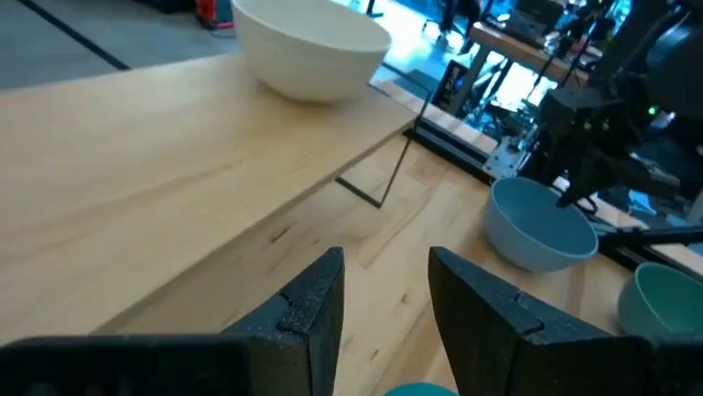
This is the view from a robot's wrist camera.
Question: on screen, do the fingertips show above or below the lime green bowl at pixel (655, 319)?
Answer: Above.

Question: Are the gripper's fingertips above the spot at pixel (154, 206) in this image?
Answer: No.

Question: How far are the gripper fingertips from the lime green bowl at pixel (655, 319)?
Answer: Approx. 43.5 centimetres.

